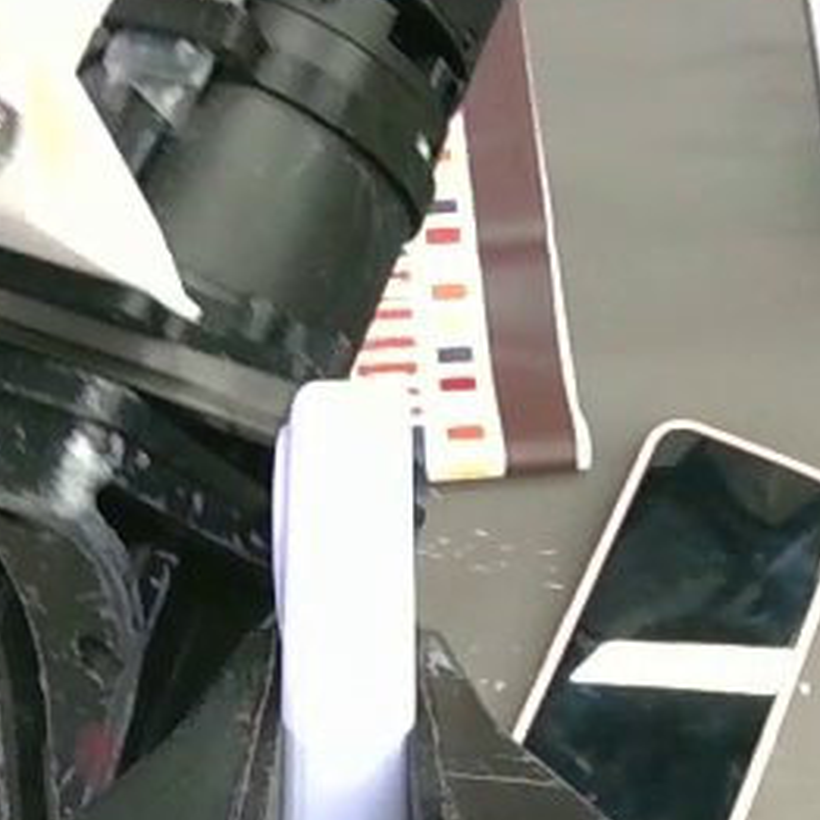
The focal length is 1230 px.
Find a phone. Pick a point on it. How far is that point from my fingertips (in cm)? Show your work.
Where the fingertips would meet: pixel (349, 663), depth ~ 14.9 cm
Phone: pixel (661, 693), depth ~ 40.2 cm
Ahead = object depth - fingertip depth = 40.2 - 14.9 = 25.3 cm
Right of the fingertips ~ 10.5 cm
Down from the fingertips ~ 4.2 cm
Distance = sqrt(ahead**2 + right**2 + down**2) = sqrt(25.3**2 + 10.5**2 + 4.2**2) = 27.7 cm
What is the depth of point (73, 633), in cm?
16.8
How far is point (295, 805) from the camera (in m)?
0.10
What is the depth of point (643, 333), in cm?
47.1
